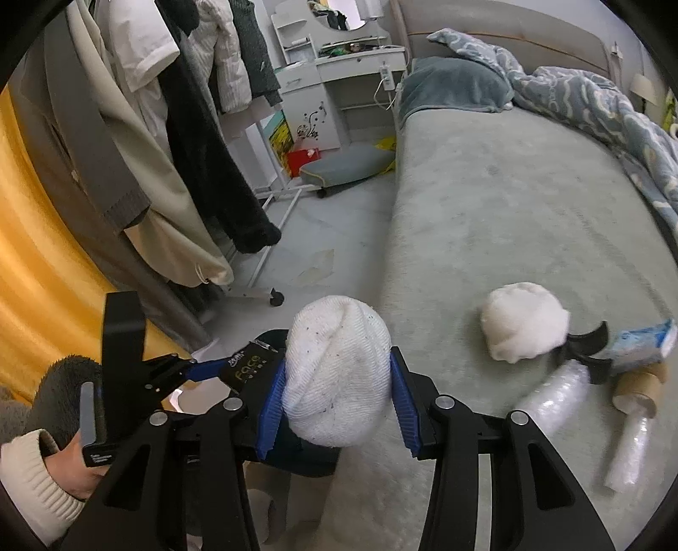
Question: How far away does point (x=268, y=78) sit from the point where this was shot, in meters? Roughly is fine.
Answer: 0.67 meters

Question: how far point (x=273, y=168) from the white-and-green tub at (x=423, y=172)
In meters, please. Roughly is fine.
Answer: Not found

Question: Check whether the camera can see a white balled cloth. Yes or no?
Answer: Yes

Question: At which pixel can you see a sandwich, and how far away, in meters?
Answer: Not visible

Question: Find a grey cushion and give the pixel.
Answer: (x=348, y=165)

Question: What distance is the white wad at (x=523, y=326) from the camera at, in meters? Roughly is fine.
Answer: 0.14 meters

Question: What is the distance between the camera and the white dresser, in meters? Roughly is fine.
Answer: 1.07 meters

